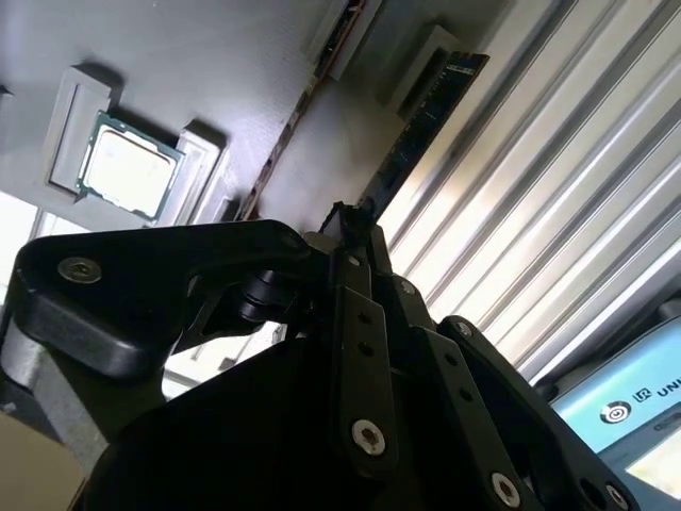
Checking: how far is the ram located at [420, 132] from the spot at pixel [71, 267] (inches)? 4 in or so.
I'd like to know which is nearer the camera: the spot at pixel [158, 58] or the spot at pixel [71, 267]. The closer one is the spot at pixel [71, 267].
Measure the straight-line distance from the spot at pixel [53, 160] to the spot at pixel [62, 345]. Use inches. They're about 6 in apart.
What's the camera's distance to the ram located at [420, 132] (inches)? Roughly 6 in.
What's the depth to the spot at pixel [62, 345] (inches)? Roughly 3 in from the viewpoint.
